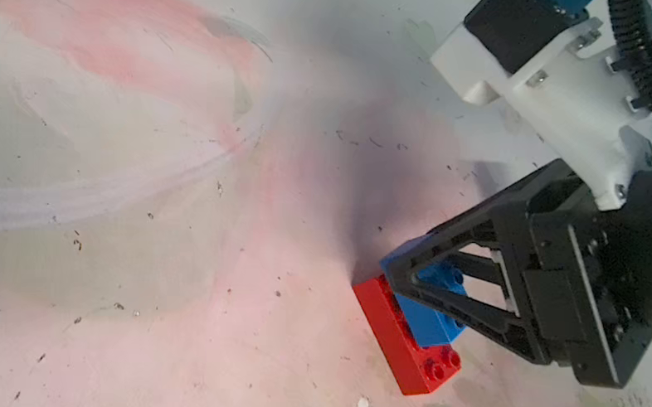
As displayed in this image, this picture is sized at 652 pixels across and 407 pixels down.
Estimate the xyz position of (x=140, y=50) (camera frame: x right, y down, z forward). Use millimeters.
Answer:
(-104, -80, 298)

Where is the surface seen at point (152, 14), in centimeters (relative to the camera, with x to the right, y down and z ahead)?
(-10.2, -10.4, 31.2)

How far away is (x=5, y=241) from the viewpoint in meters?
0.220

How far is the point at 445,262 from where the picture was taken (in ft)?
1.004

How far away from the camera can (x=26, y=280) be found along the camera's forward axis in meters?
0.221

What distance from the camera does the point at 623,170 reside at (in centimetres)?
24.6

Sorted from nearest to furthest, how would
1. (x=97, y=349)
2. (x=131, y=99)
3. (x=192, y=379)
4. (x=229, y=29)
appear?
(x=97, y=349), (x=192, y=379), (x=131, y=99), (x=229, y=29)

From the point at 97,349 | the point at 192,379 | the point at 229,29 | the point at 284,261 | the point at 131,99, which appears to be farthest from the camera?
the point at 229,29

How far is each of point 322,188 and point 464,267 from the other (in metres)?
0.095

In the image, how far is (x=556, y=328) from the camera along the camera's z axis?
23.7 centimetres

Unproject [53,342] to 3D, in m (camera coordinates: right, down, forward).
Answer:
(-0.117, 0.058, 0.222)

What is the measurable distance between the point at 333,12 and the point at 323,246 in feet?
0.564

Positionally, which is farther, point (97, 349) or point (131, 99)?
point (131, 99)

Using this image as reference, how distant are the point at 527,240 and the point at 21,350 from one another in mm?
205

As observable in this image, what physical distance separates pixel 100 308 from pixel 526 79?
0.198 m

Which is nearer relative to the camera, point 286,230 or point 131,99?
point 131,99

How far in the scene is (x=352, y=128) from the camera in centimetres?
39.0

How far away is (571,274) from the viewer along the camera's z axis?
23.0 cm

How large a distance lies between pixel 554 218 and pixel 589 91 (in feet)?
0.162

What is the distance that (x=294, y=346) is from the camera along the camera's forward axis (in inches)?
11.98

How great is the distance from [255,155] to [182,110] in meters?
0.051

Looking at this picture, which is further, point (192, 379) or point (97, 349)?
point (192, 379)

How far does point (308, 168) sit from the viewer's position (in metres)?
0.353
